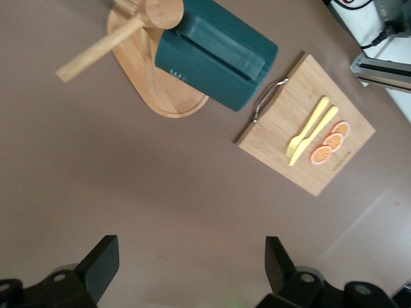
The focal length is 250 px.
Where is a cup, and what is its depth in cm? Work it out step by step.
Location: (215, 54)
Endpoints: (195, 88), (236, 17)
Size in the image = sqrt((236 - 195)^2 + (88 - 17)^2) = 82 px
True size: about 6.6 cm
Distance from the camera = focal length * true size / size in the image = 250 * 6.6 / 82 = 20.1 cm
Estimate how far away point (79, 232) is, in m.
0.55
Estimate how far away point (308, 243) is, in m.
0.84
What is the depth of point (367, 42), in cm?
56.0
